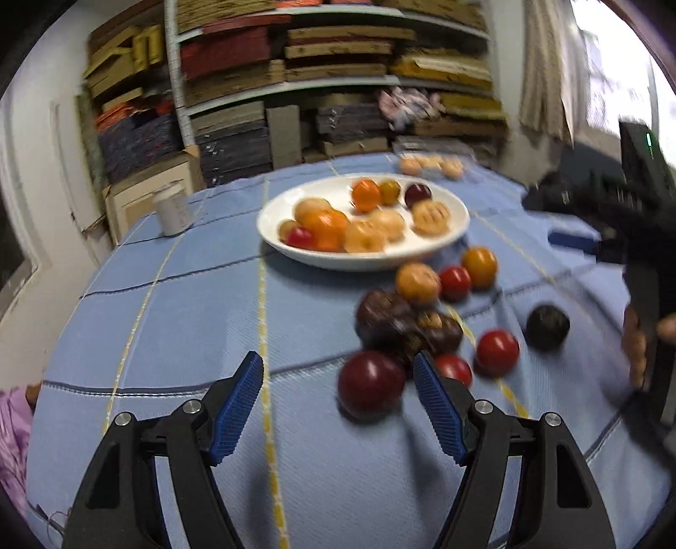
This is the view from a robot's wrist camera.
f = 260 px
Input: Could you work out the distance between the spot at pixel (x=174, y=192) and the spot at pixel (x=149, y=411)?
(a) 19.5 cm (b) 119.8 cm (c) 35.7 cm (d) 65.3 cm
Output: c
Input: Could you work out the distance between the spot at pixel (x=411, y=107) and the spot at pixel (x=560, y=276)?
(a) 129.3 cm (b) 73.0 cm (c) 41.3 cm
Output: a
Input: Could you work out the distance between the spot at pixel (x=199, y=98) and the spot at pixel (x=294, y=279)?
(a) 130.9 cm (b) 62.6 cm (c) 29.9 cm
Output: a
Input: Determine whether the spot at pixel (x=254, y=216) is located at a distance greater than 80 cm from the camera.
(a) No (b) Yes
Output: a
Input: Report the depth value at the spot at pixel (x=174, y=192).
(a) 35.5 cm (b) 59.1 cm
Output: a
Input: camera to the spot at pixel (x=411, y=107) distance pls
(a) 110.1 cm (b) 219.5 cm
Output: a
Input: What's the distance from my viewpoint to the spot at pixel (x=560, y=276)?
(a) 12.7 cm (b) 22.1 cm (c) 7.3 cm (d) 4.2 cm
Output: b
